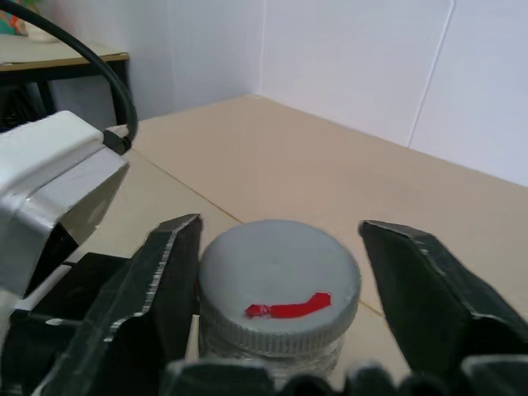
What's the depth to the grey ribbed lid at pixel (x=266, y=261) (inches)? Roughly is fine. Around 3in.
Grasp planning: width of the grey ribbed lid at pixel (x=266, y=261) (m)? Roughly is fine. That'd be about 0.04m.
